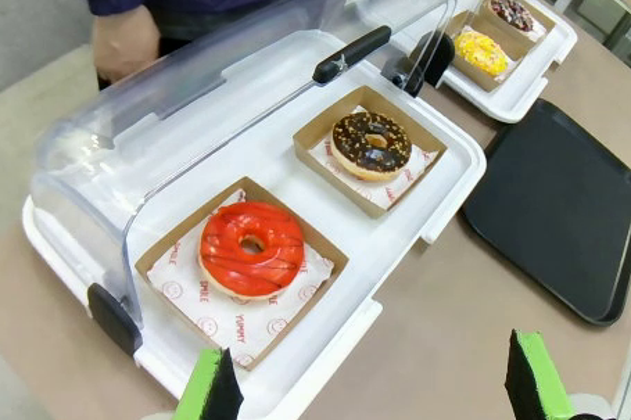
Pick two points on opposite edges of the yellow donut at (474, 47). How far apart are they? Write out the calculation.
Real size: about 9.2 cm
Opposite edges: (455, 37), (507, 65)
Size in pixels = sqrt((507 - 455)^2 + (65 - 37)^2) = 59 px
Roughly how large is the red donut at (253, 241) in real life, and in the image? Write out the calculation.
Real size: about 9.1 cm
Opposite edges: (200, 246), (303, 254)
Size in pixels = sqrt((303 - 200)^2 + (254 - 246)^2) = 103 px
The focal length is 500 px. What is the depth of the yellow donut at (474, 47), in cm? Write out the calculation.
Depth = focal length * real size / size in pixels = 500 * 9.2 / 59 = 78.0 cm
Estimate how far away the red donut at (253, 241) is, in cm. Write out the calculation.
Depth = focal length * real size / size in pixels = 500 * 9.1 / 103 = 44.2 cm
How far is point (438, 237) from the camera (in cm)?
55.4
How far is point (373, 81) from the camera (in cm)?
62.9
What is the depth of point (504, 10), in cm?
85.1
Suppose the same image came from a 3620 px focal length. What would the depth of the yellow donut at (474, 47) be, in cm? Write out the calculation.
Depth = focal length * real size / size in pixels = 3620 * 9.2 / 59 = 564.5 cm
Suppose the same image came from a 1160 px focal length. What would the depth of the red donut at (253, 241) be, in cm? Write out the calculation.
Depth = focal length * real size / size in pixels = 1160 * 9.1 / 103 = 102.5 cm
